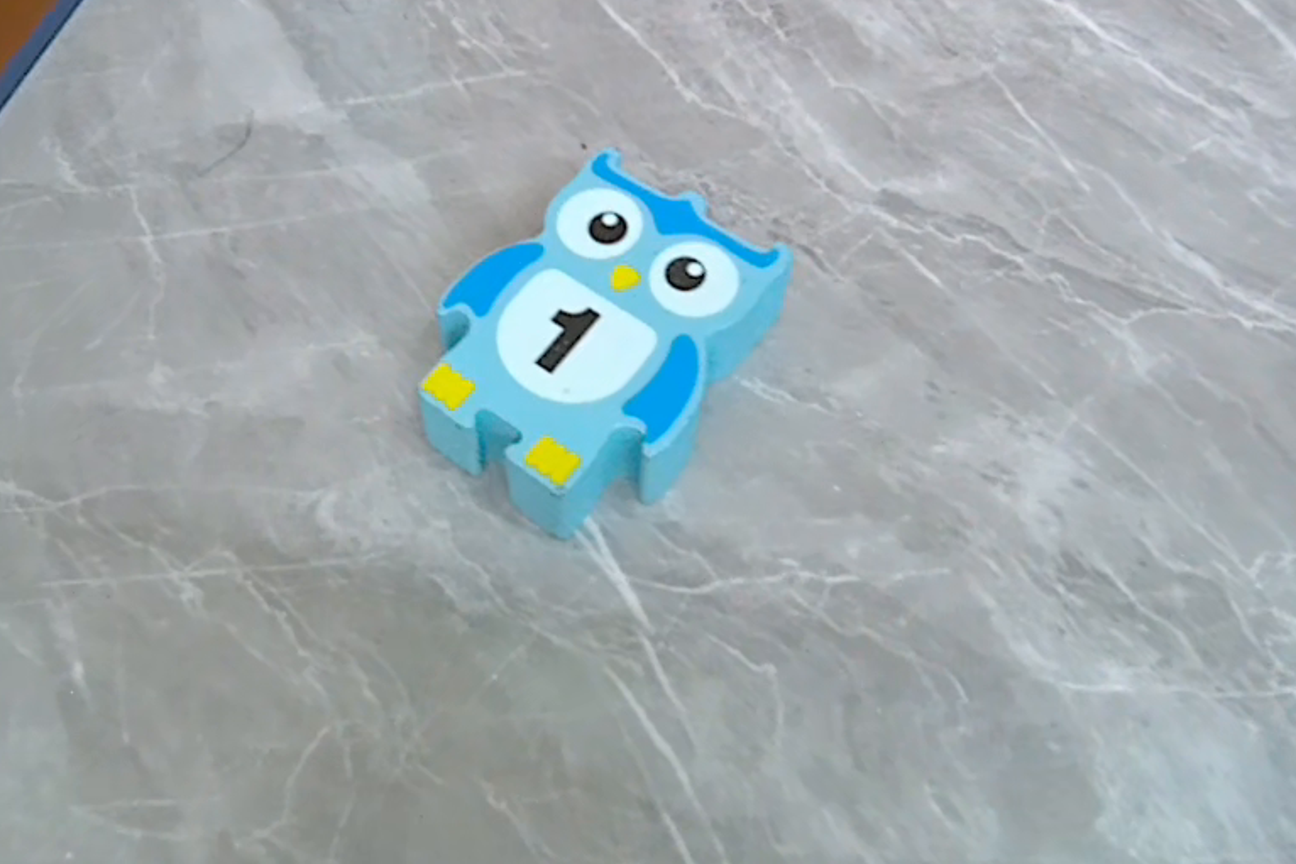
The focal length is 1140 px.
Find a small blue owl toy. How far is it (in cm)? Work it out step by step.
Location: (616, 315)
Opposite edges: (469, 271), (697, 409)
Size in the image = sqrt((697 - 469)**2 + (409 - 271)**2) = 267 px
Actual size ~ 5.2 cm
Depth = focal length * actual size / size in the image = 1140 * 5.2 / 267 = 22.2 cm
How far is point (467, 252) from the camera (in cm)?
25.0
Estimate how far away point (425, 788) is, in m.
0.193
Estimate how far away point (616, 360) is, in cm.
21.2
